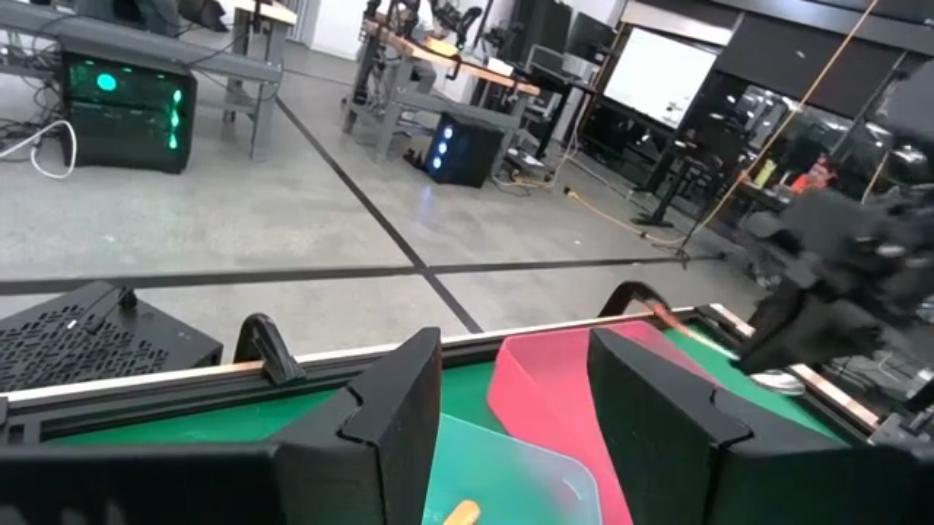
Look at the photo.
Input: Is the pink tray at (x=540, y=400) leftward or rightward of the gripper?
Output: I'm going with right.
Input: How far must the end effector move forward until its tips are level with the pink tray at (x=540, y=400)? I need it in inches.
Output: Around 9.8 inches forward.
